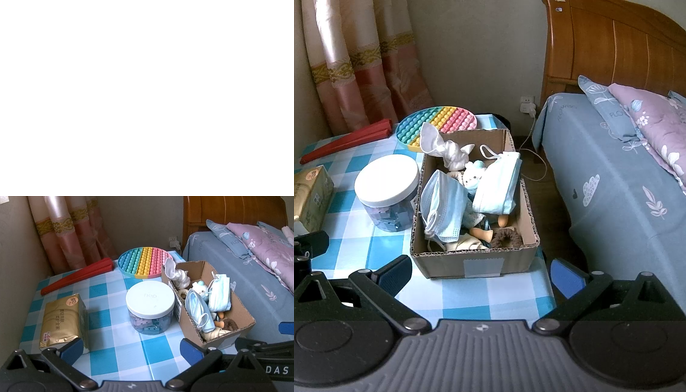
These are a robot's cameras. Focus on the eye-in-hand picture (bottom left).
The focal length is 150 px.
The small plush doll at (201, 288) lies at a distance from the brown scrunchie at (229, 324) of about 4 inches.
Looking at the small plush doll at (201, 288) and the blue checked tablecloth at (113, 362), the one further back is the small plush doll.
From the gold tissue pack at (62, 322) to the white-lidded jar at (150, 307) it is 7 inches.
